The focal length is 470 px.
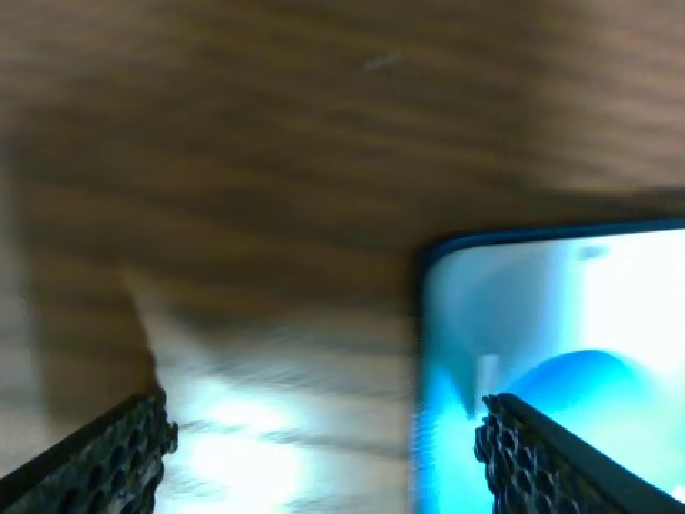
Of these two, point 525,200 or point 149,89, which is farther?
point 525,200

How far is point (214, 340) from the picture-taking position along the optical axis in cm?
9.3

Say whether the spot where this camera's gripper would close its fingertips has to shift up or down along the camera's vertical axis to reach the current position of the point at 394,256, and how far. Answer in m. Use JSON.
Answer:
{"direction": "up", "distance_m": 0.034}

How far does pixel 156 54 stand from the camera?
0.079 metres

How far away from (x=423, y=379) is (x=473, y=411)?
0.045ft

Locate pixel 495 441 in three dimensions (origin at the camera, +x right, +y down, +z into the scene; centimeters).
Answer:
(2.9, 3.5, 8.8)

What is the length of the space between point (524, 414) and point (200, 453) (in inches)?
2.62

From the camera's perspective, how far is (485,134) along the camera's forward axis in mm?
97

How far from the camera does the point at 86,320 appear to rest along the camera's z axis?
86mm

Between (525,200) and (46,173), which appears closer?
(46,173)

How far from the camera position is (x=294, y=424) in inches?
4.03

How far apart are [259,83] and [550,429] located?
0.080m

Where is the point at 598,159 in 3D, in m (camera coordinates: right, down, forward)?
(0.056, -0.022, 0.105)

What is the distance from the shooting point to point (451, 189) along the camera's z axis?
0.098 meters

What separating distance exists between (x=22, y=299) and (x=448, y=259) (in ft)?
0.276

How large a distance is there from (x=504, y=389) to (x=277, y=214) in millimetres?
65

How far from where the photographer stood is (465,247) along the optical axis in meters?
0.100

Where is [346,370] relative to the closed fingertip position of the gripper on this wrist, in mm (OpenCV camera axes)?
(7, -9, 7)

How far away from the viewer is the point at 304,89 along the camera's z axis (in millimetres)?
86

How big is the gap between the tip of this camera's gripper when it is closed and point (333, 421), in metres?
0.011

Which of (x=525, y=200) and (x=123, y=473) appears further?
(x=525, y=200)

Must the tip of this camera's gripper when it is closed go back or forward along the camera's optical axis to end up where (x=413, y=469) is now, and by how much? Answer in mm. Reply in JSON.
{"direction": "forward", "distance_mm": 18}

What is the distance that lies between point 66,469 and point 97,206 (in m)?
0.044

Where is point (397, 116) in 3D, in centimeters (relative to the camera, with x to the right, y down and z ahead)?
(1.1, -2.8, 9.2)

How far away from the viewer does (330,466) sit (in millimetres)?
107
